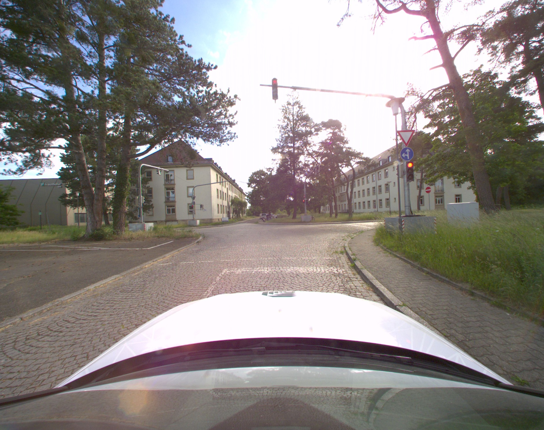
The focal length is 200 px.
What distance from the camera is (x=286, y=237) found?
41.3 feet

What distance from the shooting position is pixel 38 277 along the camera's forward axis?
5543mm

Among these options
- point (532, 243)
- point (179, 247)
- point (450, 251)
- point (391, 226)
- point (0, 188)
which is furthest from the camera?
point (0, 188)

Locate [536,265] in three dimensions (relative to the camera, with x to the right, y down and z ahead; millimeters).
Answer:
(3676, 715, 2866)

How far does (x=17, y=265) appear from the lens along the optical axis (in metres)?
6.90

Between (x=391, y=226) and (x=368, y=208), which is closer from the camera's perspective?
(x=391, y=226)

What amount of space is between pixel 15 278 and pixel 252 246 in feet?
23.5

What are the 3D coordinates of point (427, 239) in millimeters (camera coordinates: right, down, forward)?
(4213, 697, 5666)

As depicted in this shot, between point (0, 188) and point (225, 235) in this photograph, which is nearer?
point (225, 235)

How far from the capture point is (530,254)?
3.20 metres

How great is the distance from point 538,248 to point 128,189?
19.5m

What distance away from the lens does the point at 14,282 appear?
5.10 meters

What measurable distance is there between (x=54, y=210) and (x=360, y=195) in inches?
2894

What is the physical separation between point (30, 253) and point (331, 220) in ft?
92.9

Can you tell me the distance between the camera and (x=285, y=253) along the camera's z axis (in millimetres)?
7661

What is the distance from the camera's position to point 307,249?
867 centimetres

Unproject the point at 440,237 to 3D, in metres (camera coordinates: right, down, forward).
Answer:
(4.45, 0.64, 5.50)

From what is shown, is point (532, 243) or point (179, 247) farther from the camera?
point (179, 247)

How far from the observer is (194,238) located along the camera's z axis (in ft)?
43.8

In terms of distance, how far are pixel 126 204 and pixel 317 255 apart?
15136 mm

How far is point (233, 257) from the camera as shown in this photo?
24.0 feet

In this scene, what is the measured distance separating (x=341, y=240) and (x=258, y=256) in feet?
18.8

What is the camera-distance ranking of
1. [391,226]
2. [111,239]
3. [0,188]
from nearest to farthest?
[391,226], [111,239], [0,188]
